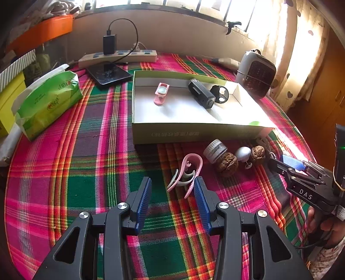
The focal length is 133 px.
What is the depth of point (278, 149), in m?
0.21
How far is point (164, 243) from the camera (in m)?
0.10
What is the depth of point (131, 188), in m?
0.13
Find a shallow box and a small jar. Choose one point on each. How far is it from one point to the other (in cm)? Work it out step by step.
Shallow box: pixel (194, 133), depth ≈ 16.2 cm
Small jar: pixel (215, 151), depth ≈ 14.8 cm
Offset in the image plane ≈ 3.1 cm
Depth offset = 16.2 - 14.8 = 1.4 cm
Straight-line distance = √(offset in the image plane² + depth offset²) = √(3.1² + 1.4²) = 3.4 cm
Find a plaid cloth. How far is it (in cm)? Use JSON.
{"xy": [86, 151], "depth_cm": 14.2}
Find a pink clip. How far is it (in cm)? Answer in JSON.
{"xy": [190, 172], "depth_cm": 14.3}
